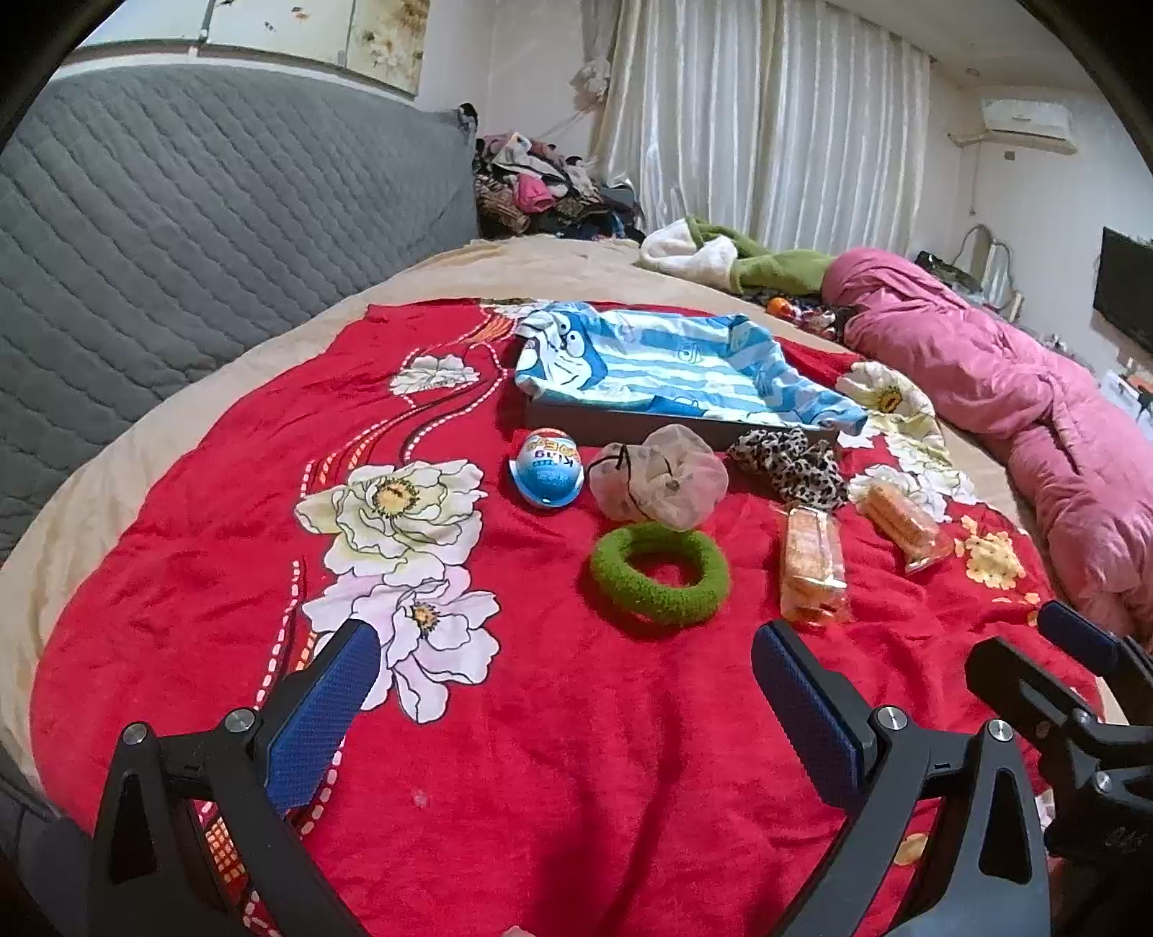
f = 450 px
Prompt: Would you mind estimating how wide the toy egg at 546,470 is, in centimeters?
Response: Edge to edge, the toy egg at 546,470 spans 4.6 centimeters.

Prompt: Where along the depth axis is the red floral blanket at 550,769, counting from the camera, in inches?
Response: In camera coordinates, the red floral blanket at 550,769 has a depth of 6.2 inches.

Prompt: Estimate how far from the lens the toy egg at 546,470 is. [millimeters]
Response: The toy egg at 546,470 appears at a camera distance of 286 millimeters.

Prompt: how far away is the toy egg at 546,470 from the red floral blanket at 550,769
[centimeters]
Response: The estimated distance from the toy egg at 546,470 to the red floral blanket at 550,769 is 18.1 centimeters.

